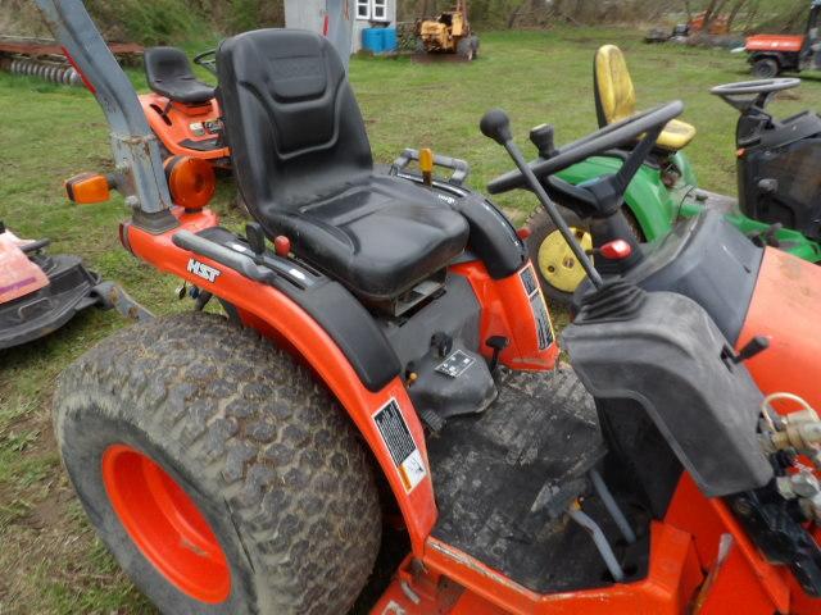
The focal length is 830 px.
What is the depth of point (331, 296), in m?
1.651
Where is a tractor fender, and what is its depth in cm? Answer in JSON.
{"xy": [316, 356], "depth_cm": 159.8}
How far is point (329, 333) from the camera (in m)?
1.600
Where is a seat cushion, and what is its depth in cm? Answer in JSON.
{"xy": [376, 235], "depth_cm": 185.1}
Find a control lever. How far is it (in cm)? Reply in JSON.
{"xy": [506, 139], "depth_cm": 151.1}
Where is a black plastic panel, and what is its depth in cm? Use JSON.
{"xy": [334, 318], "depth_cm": 161.7}
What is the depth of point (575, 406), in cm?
205.1
